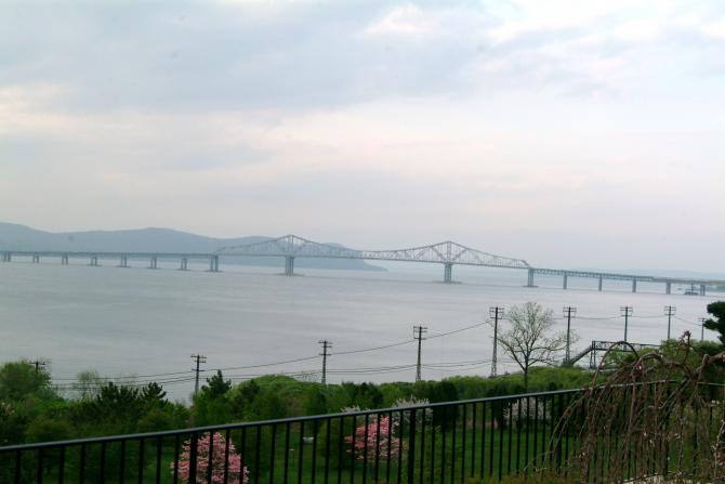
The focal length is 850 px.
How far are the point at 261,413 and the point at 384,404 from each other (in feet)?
9.95

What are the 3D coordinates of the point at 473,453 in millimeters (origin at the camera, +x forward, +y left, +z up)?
(6352, -833, -1584)

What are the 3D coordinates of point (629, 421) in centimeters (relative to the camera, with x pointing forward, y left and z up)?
(453, -143, -96)

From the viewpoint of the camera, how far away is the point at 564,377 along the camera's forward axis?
3189cm

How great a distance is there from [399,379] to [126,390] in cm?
3526

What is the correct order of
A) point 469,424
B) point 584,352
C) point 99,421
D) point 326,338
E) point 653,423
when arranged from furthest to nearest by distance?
point 326,338 > point 584,352 > point 469,424 > point 99,421 > point 653,423

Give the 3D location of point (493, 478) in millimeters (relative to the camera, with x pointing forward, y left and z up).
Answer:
(5797, -901, -1616)

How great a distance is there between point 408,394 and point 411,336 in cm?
5698

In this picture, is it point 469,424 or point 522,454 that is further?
point 469,424

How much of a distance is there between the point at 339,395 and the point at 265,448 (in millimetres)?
5952

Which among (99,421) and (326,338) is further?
(326,338)

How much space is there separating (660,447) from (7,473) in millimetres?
8723

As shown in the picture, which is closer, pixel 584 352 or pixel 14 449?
pixel 14 449

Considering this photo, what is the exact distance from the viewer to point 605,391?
4.84m

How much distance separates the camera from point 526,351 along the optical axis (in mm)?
40781

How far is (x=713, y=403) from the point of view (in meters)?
6.98

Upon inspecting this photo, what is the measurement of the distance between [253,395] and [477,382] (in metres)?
9.40

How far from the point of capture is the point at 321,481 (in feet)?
41.1

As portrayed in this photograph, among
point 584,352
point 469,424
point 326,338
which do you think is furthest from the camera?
point 326,338

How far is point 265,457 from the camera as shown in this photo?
12438mm

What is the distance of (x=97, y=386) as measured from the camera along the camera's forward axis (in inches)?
1271

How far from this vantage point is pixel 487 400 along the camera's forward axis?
6027mm

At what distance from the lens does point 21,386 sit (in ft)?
91.4
